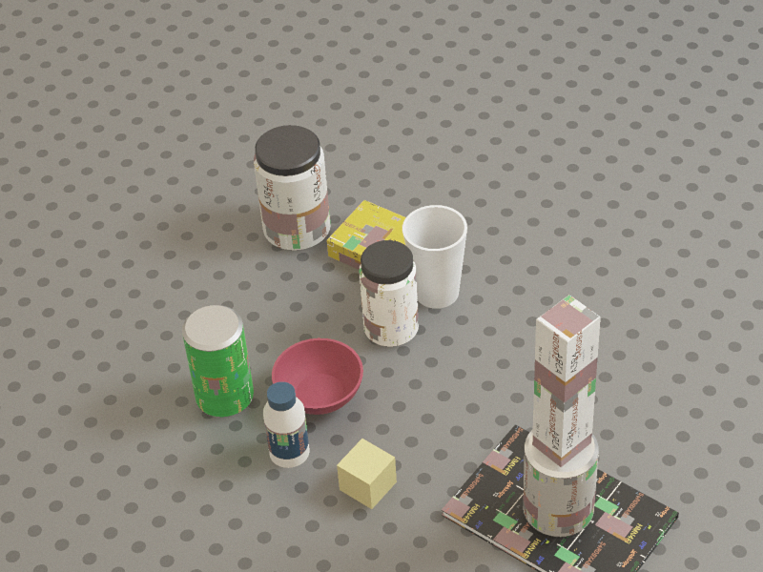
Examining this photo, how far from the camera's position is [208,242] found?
2071mm

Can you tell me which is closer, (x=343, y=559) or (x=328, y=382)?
(x=343, y=559)

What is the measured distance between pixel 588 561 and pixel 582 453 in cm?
12.3

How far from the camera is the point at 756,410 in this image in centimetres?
185.2

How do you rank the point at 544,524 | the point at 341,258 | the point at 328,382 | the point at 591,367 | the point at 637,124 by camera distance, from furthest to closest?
the point at 637,124, the point at 341,258, the point at 328,382, the point at 544,524, the point at 591,367

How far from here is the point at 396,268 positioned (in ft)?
6.10

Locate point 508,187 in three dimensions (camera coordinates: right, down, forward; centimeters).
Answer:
(16.0, -12.4, 211.3)

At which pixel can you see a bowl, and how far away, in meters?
(320, 374), 1.912 meters

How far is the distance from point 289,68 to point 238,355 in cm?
60.4

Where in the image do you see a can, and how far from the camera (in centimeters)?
(217, 360), 180.5 centimeters

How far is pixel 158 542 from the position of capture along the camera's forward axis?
5.804 ft

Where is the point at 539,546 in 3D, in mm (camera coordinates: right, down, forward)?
(163, 269, 1731)

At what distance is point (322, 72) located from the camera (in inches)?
89.91

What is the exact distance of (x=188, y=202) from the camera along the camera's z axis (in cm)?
212.2

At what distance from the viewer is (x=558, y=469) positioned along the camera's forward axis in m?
1.66

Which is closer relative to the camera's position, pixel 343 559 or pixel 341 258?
pixel 343 559

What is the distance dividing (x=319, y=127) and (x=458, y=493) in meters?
0.63

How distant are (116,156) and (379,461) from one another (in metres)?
0.64

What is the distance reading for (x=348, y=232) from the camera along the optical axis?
203.1 centimetres
